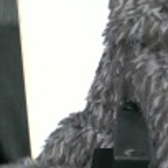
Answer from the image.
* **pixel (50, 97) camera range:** 19.5 centimetres
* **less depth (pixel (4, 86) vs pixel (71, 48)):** pixel (71, 48)
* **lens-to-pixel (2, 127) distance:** 30.7 centimetres
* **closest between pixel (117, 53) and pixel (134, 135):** pixel (134, 135)
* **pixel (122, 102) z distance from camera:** 9.8 centimetres
